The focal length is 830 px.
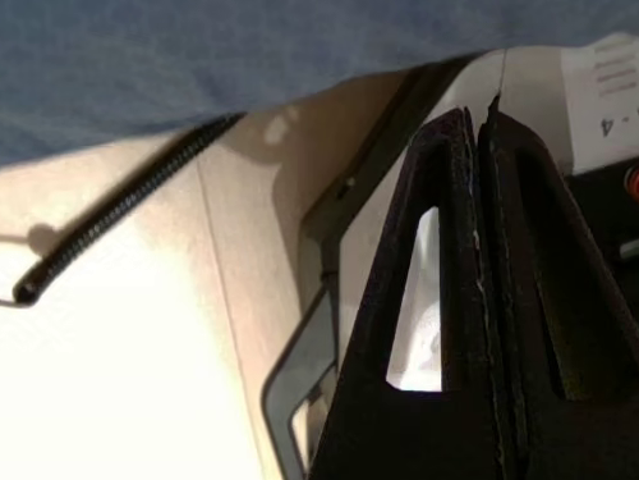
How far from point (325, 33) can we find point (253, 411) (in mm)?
716

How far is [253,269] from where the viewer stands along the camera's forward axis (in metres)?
0.811

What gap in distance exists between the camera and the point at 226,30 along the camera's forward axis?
194 millimetres

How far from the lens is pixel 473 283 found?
9.5 centimetres

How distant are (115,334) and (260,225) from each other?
0.169 m

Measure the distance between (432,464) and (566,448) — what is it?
12mm

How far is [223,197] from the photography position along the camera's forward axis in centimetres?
77.6

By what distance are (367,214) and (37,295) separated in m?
0.329

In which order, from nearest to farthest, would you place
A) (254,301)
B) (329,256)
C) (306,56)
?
(306,56) < (329,256) < (254,301)

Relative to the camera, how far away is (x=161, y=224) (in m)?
0.776

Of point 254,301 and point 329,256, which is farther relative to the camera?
point 254,301

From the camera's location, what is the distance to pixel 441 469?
0.078 meters

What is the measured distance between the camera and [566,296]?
0.315 feet

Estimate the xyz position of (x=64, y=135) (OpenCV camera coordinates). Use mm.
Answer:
(-68, -29, 230)

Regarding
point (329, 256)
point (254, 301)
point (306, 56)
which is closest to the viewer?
point (306, 56)

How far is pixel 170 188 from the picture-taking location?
30.11 inches

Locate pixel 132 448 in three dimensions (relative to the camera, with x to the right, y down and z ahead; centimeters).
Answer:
(-18.3, 20.4, 87.0)

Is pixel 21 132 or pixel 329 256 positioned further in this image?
pixel 329 256

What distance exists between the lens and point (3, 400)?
2.689 feet

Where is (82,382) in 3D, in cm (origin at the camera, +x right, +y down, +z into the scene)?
(-22.2, 13.1, 82.8)

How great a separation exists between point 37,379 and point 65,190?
0.190 meters

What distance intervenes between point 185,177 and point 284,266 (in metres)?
0.131
